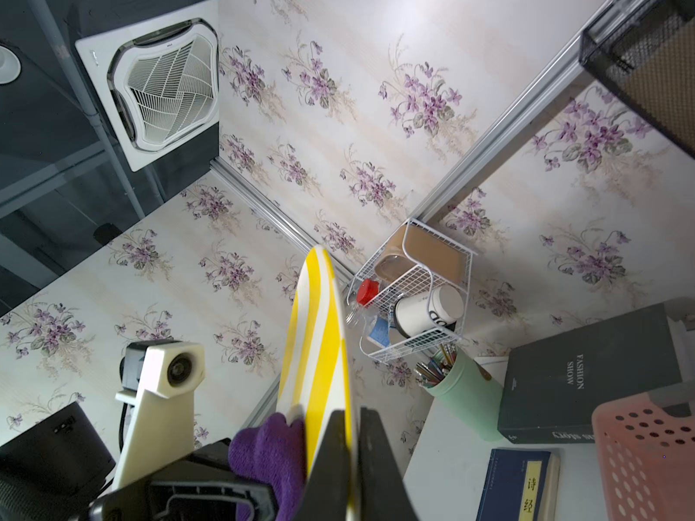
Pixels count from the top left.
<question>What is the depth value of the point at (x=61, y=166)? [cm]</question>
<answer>202.6 cm</answer>
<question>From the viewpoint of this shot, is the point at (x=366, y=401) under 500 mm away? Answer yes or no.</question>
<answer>No</answer>
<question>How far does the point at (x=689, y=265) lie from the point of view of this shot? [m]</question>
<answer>0.410 m</answer>
